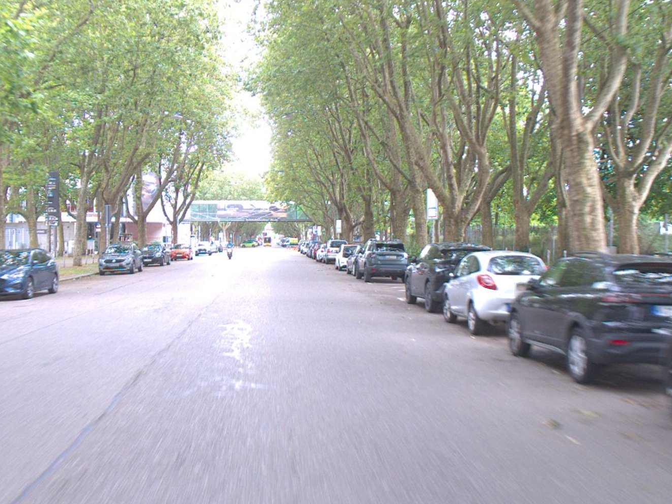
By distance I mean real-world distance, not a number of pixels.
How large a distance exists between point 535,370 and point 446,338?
11.9 ft

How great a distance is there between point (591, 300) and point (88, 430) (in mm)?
6070

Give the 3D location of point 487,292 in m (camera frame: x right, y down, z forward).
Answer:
(2.76, 0.70, 15.22)

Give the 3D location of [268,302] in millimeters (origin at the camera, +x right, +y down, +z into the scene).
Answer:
(-1804, 1277, 21852)

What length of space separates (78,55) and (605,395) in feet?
82.1

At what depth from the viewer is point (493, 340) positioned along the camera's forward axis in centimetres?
1457

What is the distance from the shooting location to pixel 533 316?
39.3 feet

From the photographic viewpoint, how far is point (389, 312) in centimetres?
1976

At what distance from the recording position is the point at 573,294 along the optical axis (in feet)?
34.6

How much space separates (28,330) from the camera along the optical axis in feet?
48.0

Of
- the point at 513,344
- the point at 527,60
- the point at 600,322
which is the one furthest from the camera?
the point at 527,60

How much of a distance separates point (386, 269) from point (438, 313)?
42.0 feet

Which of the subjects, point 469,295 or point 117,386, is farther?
point 469,295

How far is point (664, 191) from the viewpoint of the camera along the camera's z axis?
174 ft

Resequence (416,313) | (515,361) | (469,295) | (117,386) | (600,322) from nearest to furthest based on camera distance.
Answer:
(117,386) < (600,322) < (515,361) < (469,295) < (416,313)

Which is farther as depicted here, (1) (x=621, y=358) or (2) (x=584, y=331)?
(2) (x=584, y=331)

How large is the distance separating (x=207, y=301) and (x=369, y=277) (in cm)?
1296

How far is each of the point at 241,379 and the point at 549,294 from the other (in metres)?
4.53

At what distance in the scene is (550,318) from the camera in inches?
442

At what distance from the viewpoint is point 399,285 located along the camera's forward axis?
101 ft

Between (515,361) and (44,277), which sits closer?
(515,361)

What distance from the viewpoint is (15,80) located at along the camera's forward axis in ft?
78.4

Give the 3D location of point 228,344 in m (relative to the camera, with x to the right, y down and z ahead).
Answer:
(-1.69, 1.39, 12.84)
